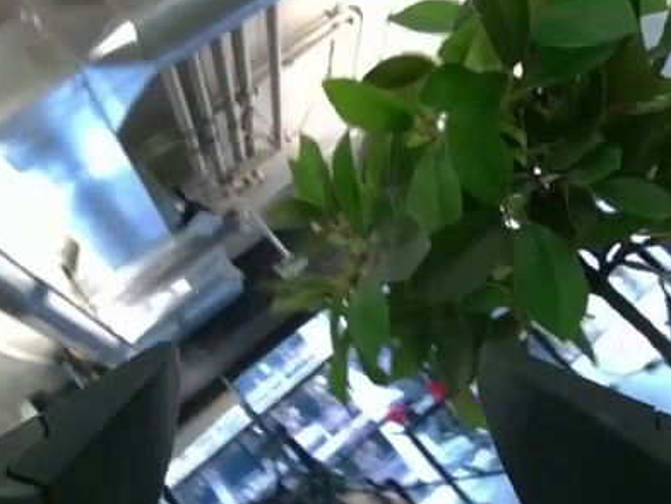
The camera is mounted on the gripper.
Does the spot at column 103, row 292 or the spot at column 74, row 227 sit farther from the camera? Answer in a sentence.
Answer:
Between the spot at column 103, row 292 and the spot at column 74, row 227, the more distant from the lens is the spot at column 103, row 292.
Does the spot at column 72, row 239 or the spot at column 115, row 304 sit farther from the camera? Answer in a sentence.
Answer:
Between the spot at column 72, row 239 and the spot at column 115, row 304, the more distant from the lens is the spot at column 115, row 304.
Does the spot at column 594, row 405 or the spot at column 12, row 333 sit farther from the camera? Answer in a sentence.
Answer:
Between the spot at column 594, row 405 and the spot at column 12, row 333, the more distant from the lens is the spot at column 12, row 333.
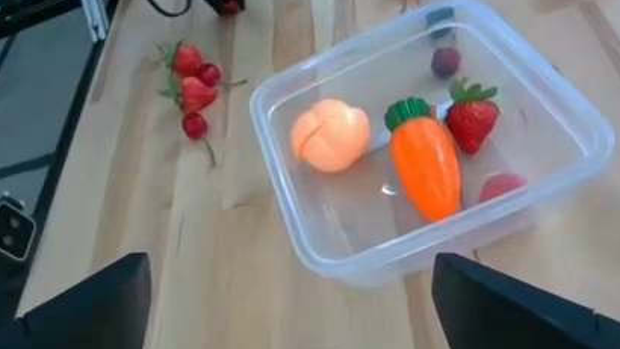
Does the spot at column 359, row 20 or the spot at column 171, row 203 sit farther from the camera? Answer in a sentence.
Answer:
Between the spot at column 359, row 20 and the spot at column 171, row 203, the more distant from the lens is the spot at column 359, row 20.
Does the spot at column 85, row 130 or the spot at column 377, row 275 sit farther from the camera? Answer in a sentence.
Answer:
Between the spot at column 85, row 130 and the spot at column 377, row 275, the more distant from the lens is the spot at column 85, row 130.
Does the spot at column 65, row 280 or the spot at column 383, row 0 sit farther from the camera? Answer in a sentence.
Answer:
Between the spot at column 65, row 280 and the spot at column 383, row 0, the more distant from the lens is the spot at column 383, row 0.
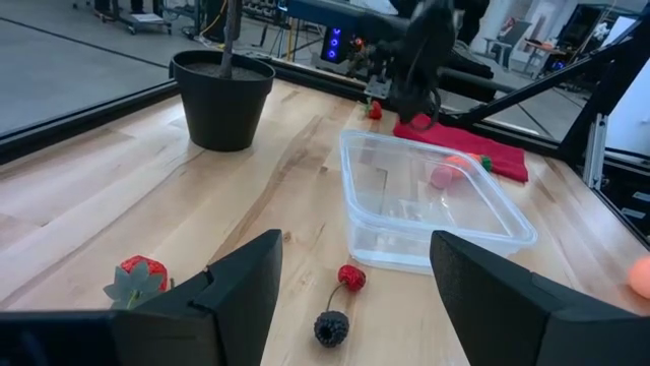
Does the spot at column 94, row 74 or the spot at column 378, row 220 sit farther from the camera? Answer in a sentence.
Answer:
Between the spot at column 94, row 74 and the spot at column 378, row 220, the more distant from the lens is the spot at column 94, row 74.
Does the spot at column 259, row 325 or the spot at column 66, row 296 sit farther from the camera? Answer in a sentence.
Answer:
Between the spot at column 259, row 325 and the spot at column 66, row 296, the more distant from the lens is the spot at column 66, row 296.
Does the spot at column 189, row 111 or the spot at column 566, row 53 sit farther from the camera? Answer in a sentence.
Answer:
Between the spot at column 189, row 111 and the spot at column 566, row 53, the more distant from the lens is the spot at column 566, row 53.
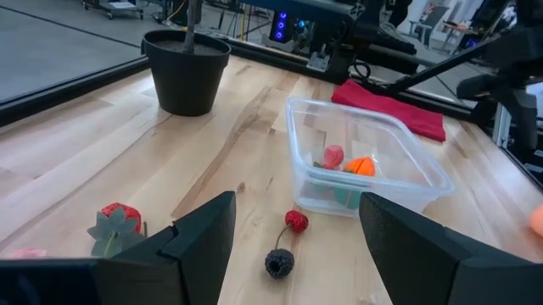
Does the spot at column 257, row 31 or the spot at column 82, row 171 sit farther from the camera? Answer in a sentence.
Answer:
Between the spot at column 257, row 31 and the spot at column 82, row 171, the more distant from the lens is the spot at column 257, row 31.
Does the spot at column 124, row 19 or the spot at column 304, row 228 sit farther from the camera? Answer in a sentence.
Answer:
Between the spot at column 124, row 19 and the spot at column 304, row 228, the more distant from the lens is the spot at column 124, row 19.
Does the spot at column 372, row 78 or the spot at column 338, row 249 sit farther from the camera? Answer in a sentence.
Answer:
Between the spot at column 372, row 78 and the spot at column 338, row 249, the more distant from the lens is the spot at column 372, row 78.
